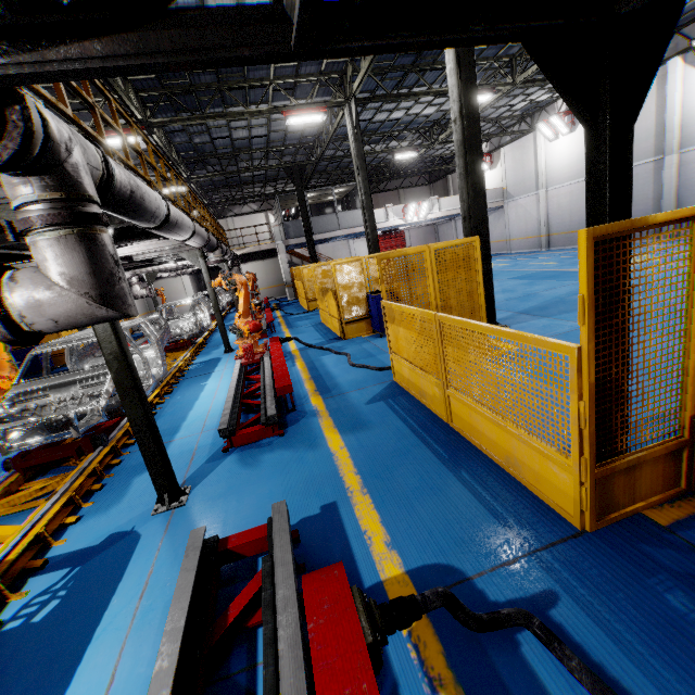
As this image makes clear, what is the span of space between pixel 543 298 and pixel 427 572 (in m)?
10.1

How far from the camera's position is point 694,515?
264 cm

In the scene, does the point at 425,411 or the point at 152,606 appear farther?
the point at 425,411

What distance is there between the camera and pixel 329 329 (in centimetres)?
1220

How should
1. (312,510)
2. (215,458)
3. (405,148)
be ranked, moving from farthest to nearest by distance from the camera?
(405,148)
(215,458)
(312,510)

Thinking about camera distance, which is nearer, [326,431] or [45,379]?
[326,431]

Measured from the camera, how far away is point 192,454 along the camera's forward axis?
5141 millimetres

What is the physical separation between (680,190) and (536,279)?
32.9 ft

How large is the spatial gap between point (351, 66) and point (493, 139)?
1974 centimetres

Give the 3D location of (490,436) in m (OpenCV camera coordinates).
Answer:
(1.52, 0.94, 3.69)

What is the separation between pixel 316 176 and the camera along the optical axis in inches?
1163

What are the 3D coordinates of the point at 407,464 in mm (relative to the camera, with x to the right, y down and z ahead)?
(681, 1319, 3928)

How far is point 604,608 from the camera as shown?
215 centimetres

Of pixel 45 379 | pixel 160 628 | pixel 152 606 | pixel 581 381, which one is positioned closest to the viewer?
pixel 581 381

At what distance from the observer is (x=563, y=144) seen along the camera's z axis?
2194 centimetres

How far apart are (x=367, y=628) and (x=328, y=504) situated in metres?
1.85

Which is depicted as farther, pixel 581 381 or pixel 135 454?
pixel 135 454

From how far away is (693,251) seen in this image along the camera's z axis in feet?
7.77

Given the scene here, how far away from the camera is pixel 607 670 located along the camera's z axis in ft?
6.11

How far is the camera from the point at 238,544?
9.64 ft

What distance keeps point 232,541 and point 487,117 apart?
2755 centimetres

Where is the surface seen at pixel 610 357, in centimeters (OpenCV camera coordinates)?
(181, 7, 239)

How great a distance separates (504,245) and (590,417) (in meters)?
30.9
